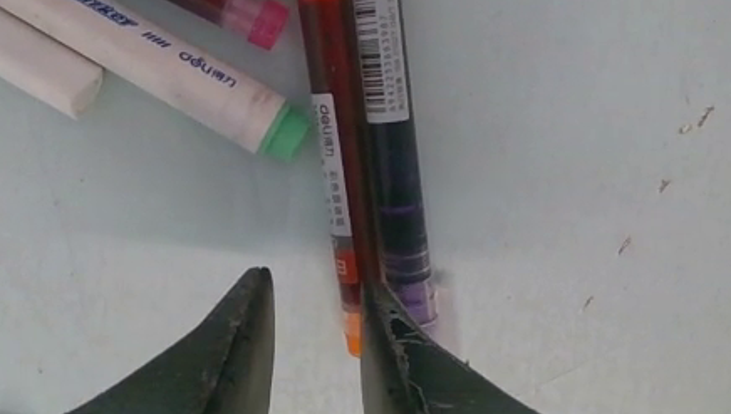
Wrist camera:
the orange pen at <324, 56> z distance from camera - 14.3cm
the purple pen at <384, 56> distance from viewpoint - 14.1cm
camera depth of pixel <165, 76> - 13.9cm
